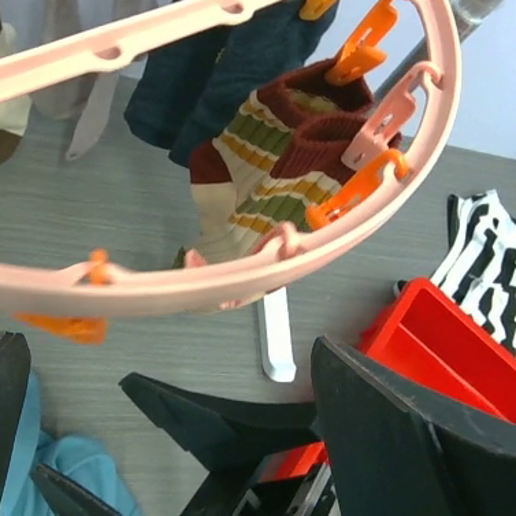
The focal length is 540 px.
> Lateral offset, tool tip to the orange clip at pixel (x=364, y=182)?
right 2.9 in
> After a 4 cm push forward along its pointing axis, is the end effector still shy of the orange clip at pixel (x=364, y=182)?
yes
